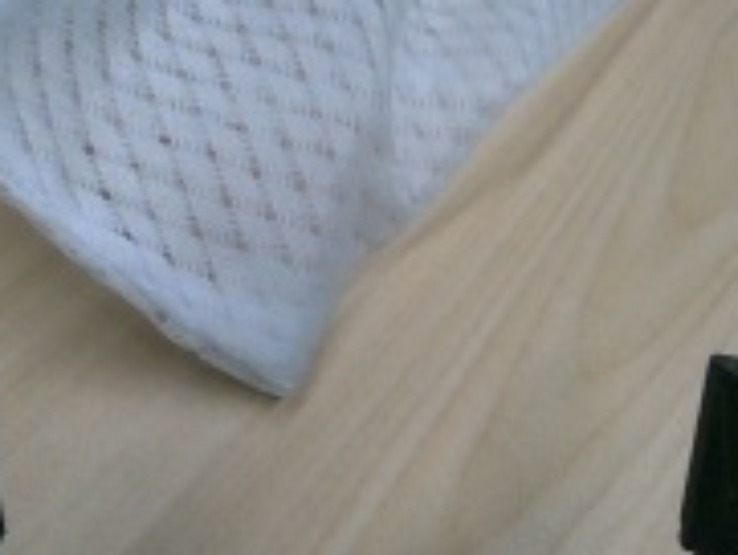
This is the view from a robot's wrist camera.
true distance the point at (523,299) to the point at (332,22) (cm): 5.9
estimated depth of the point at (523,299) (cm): 16.1
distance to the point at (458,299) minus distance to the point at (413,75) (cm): -2.4
